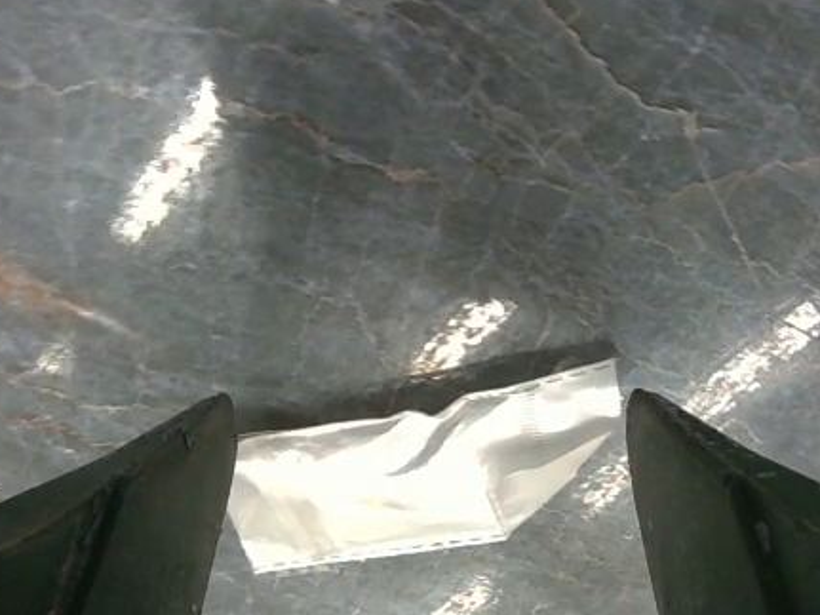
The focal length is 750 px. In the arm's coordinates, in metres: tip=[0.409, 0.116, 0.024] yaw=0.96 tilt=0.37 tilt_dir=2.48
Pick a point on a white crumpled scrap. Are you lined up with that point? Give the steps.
White crumpled scrap: pixel (429, 465)
Where the gripper would land: (427, 381)
Error right in the picture ≈ 0.000 m
Error up in the picture ≈ -0.022 m
Picture right, in the arm's axes = (cos(yaw), sin(yaw)) = (cos(0.96), sin(0.96)) = (0.574, 0.819)
Picture up, in the arm's axes = (-sin(yaw), cos(yaw)) = (-0.819, 0.574)
Move = error right × picture right + error up × picture up = 0.000 × (0.574, 0.819) + (-0.022) × (-0.819, 0.574) = (0.018, -0.013) m
New position = tip + move = (0.409, 0.116) + (0.018, -0.013) = (0.427, 0.103) m
Length of the move = √(0.018² + (-0.013)²) = 0.022 m
Lined up (within 0.02 m)? 0.022 ≥ 0.02, so no
